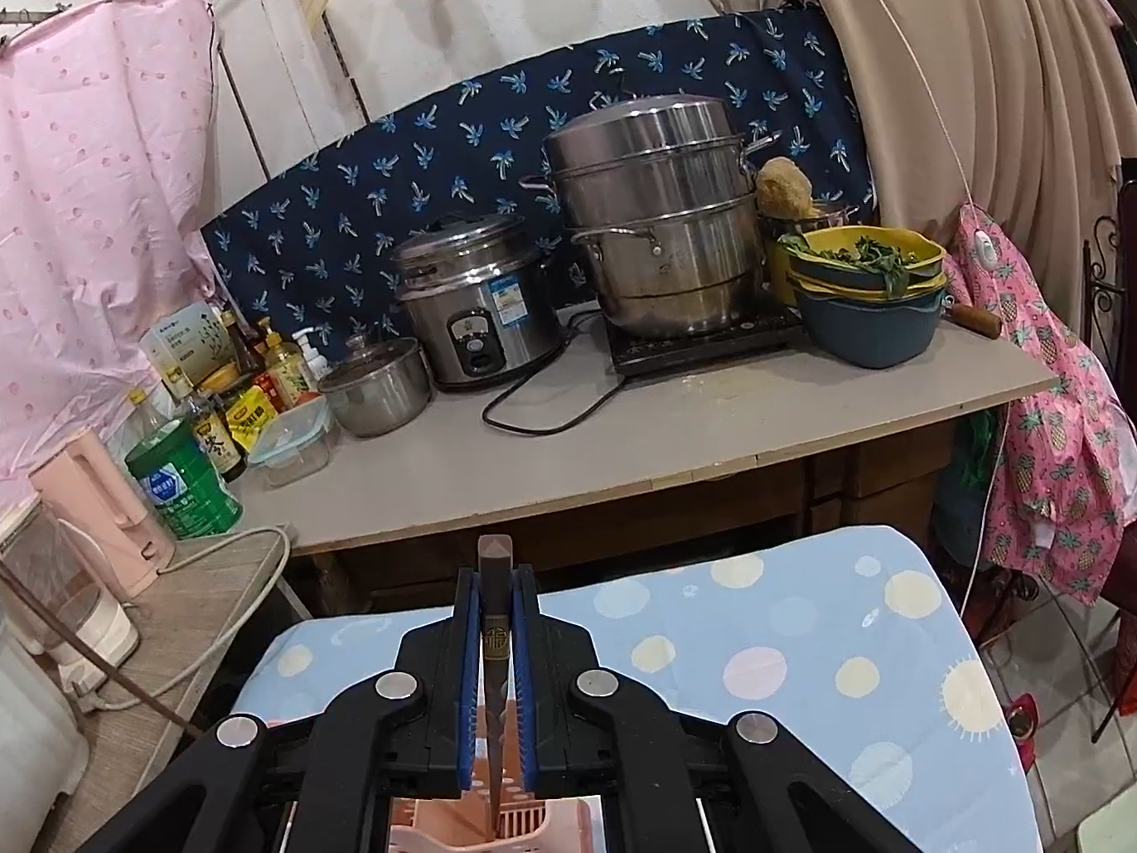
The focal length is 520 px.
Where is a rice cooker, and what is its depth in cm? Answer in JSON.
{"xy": [478, 299], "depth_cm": 75.1}
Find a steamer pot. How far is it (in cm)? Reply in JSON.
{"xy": [660, 225], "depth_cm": 56.3}
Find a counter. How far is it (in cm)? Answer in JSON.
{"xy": [660, 448], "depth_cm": 54.8}
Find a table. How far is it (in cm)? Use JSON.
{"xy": [783, 647], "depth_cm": 32.3}
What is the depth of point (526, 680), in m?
0.080
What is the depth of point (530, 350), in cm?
81.0
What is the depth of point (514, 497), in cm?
56.1
